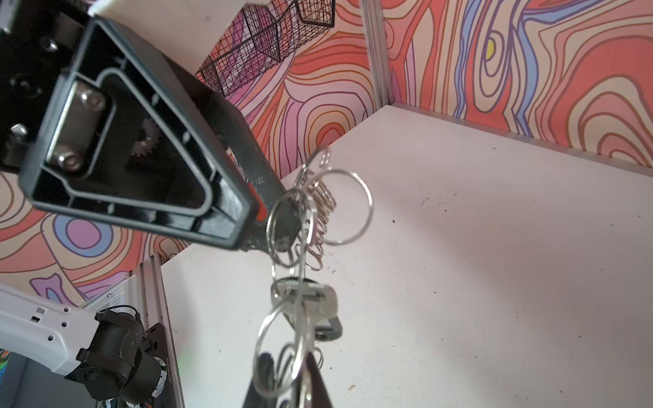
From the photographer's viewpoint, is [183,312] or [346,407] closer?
[346,407]

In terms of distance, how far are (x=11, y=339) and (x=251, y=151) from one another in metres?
0.383

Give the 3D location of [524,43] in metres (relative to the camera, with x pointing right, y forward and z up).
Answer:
(0.324, 0.545, 0.251)

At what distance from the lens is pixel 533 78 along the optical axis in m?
0.561

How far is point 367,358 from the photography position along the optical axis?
38.6cm

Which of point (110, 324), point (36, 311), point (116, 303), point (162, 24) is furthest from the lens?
point (116, 303)

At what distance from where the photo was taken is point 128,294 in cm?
57.1

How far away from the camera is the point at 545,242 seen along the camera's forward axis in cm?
44.3

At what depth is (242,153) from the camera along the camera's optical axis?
0.118 metres

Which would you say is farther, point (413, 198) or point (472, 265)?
point (413, 198)

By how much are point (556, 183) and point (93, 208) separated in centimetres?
59.7

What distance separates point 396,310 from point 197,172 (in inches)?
15.52

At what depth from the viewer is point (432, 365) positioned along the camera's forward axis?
1.202ft

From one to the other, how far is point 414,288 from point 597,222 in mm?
248

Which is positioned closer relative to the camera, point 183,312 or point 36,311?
point 36,311

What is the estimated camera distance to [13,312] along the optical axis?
265mm

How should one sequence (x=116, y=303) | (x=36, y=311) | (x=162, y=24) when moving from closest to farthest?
1. (x=162, y=24)
2. (x=36, y=311)
3. (x=116, y=303)

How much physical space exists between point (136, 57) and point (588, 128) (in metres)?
0.660

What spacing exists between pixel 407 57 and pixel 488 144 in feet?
0.942

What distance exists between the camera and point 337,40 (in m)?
0.716

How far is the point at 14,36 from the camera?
0.252 ft

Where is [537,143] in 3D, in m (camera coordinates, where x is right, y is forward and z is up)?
(0.367, 0.583, 0.101)

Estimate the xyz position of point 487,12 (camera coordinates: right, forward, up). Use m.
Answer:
(0.276, 0.561, 0.315)
